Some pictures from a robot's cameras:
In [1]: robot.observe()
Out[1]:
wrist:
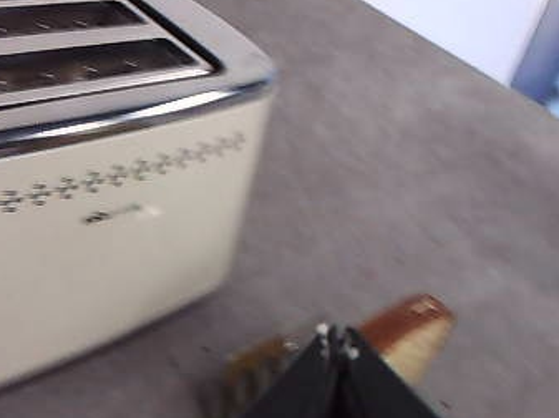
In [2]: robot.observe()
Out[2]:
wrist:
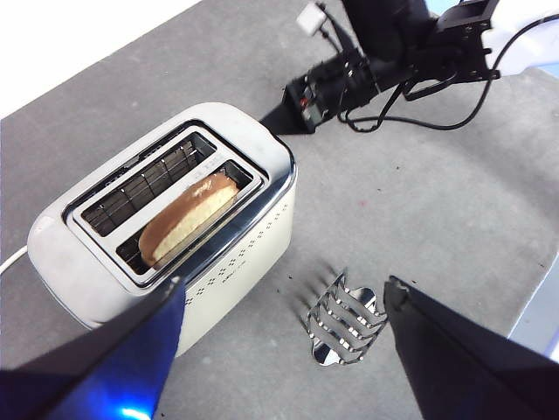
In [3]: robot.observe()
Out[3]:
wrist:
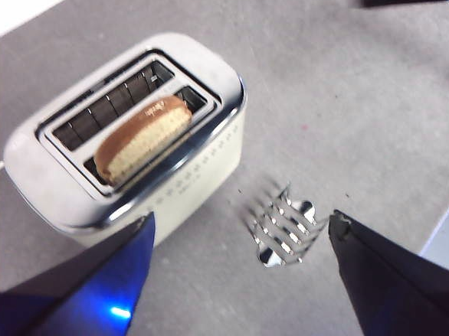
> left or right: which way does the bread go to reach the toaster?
left
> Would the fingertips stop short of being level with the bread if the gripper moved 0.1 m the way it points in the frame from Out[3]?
Yes
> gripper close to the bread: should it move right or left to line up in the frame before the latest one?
left
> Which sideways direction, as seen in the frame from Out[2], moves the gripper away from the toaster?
right
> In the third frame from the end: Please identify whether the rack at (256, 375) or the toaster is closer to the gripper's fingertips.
toaster
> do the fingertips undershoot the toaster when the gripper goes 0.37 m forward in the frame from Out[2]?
No
